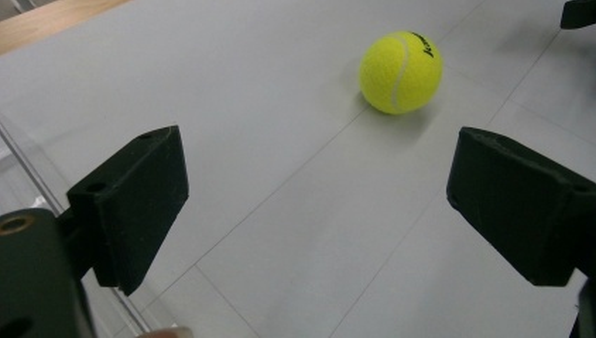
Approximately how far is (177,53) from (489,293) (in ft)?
1.10

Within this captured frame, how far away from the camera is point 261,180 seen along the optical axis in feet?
0.77

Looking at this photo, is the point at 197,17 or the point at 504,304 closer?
the point at 504,304

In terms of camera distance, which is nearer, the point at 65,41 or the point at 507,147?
the point at 507,147

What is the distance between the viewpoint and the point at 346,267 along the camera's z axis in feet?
0.67

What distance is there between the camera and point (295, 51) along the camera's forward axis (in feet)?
1.04

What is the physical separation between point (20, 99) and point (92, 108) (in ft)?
0.21

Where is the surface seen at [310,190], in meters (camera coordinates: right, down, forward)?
(0.009, 0.016, 0.233)

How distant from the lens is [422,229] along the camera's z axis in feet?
0.72

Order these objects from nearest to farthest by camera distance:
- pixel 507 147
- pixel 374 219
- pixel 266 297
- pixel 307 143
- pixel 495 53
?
pixel 507 147, pixel 266 297, pixel 374 219, pixel 307 143, pixel 495 53

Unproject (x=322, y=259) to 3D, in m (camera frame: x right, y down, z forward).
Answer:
(0.017, 0.060, 0.205)

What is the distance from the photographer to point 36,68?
11.33 inches

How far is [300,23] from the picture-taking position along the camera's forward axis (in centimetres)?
34.5

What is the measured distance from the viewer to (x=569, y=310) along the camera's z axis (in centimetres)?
19.6

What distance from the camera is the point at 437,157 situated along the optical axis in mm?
256

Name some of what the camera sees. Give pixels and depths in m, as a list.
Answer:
- ball (401, 72): 0.230 m

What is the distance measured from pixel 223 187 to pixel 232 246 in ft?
0.15

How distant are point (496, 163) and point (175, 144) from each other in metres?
0.09
